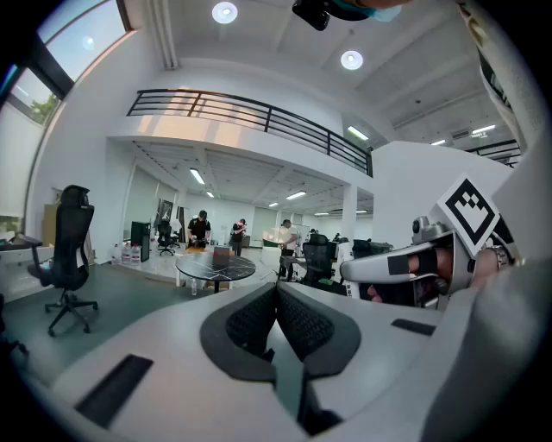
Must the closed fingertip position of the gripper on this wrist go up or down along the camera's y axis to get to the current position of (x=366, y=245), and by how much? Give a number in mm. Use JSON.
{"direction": "down", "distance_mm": 375}

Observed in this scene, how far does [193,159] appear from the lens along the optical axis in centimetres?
289.1

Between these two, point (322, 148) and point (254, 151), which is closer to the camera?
point (254, 151)

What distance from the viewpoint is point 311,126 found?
107.64 inches

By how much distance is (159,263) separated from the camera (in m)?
2.910

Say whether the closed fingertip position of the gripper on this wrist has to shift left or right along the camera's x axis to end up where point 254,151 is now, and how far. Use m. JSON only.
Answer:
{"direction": "left", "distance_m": 0.391}

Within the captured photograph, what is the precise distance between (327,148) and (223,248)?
3.172 metres

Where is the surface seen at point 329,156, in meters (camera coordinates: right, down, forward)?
(1.195, -1.429, 2.639)

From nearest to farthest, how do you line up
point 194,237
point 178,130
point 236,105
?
point 178,130
point 236,105
point 194,237

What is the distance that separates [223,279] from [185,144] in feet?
7.925

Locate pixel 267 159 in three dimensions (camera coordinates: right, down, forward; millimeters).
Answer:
(-153, -1170, 2360)

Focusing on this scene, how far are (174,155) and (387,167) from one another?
5811 mm

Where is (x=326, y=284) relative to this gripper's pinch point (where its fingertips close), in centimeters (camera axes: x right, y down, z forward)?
(79.1, 96.2, 175.0)

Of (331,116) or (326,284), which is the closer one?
(326,284)

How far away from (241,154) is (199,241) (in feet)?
7.202

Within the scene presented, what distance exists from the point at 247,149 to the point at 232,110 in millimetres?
1110

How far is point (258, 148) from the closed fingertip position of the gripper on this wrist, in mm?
2448

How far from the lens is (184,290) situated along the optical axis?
1.846 meters

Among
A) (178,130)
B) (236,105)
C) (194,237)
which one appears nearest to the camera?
(178,130)

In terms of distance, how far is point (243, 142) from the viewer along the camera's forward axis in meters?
2.055

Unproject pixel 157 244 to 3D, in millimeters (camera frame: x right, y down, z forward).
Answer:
(-4161, 863, 3614)

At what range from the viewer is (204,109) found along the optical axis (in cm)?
196.2

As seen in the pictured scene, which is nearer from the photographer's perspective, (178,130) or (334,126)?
(178,130)

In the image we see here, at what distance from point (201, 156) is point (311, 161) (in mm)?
2526

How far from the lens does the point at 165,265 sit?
2932 mm

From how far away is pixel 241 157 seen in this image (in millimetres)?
2725

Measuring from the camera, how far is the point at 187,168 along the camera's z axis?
138.61 inches
